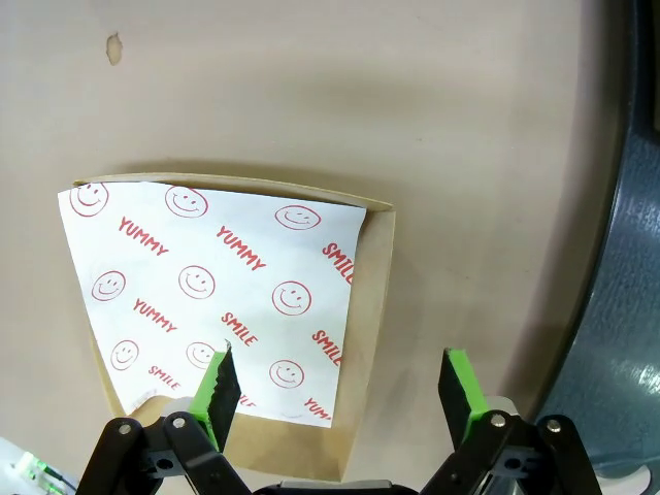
**I need to know: is the spot at pixel (533, 207) over 100 mm from the camera?
1: Yes
2: No**
1: Yes

**Which object has the greater depth, the spot at pixel (41, 332) or the spot at pixel (621, 242)?
1: the spot at pixel (41, 332)
2: the spot at pixel (621, 242)**
1: the spot at pixel (41, 332)

**The spot at pixel (36, 390) from the spot at pixel (533, 207), distance?
1: 346 mm
2: 171 mm**
1: 346 mm

**The spot at pixel (354, 333) is how far from the camera?
1: 167 mm
2: 249 mm**
1: 167 mm

**Please determine how far apart the spot at pixel (354, 333) and the spot at pixel (438, 155) are.
1: 156 mm
2: 283 mm
3: 86 mm**
3: 86 mm

**From where this photo was taken, how far away is the spot at pixel (567, 356)?
1: 75 mm
2: 162 mm
3: 110 mm**
2: 162 mm

**Estimate the distance from the camera to the spot at pixel (36, 390).
1: 66 mm
2: 209 mm
3: 373 mm
4: 118 mm**
2: 209 mm

